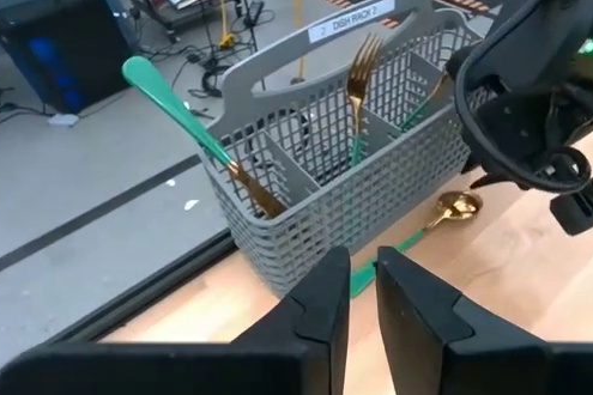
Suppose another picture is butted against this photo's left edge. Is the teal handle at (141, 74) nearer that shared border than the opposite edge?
Yes.
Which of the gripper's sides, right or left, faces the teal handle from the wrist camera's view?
Left.
